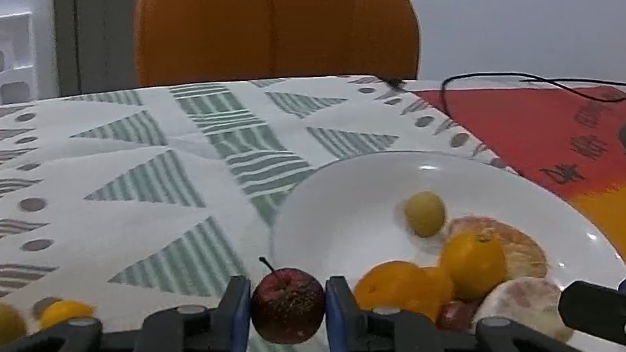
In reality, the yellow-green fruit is 2.8cm wide.
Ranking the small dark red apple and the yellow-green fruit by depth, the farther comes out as the yellow-green fruit.
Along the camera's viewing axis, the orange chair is 77.1cm out.
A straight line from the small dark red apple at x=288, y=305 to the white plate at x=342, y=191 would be 17.6cm long.
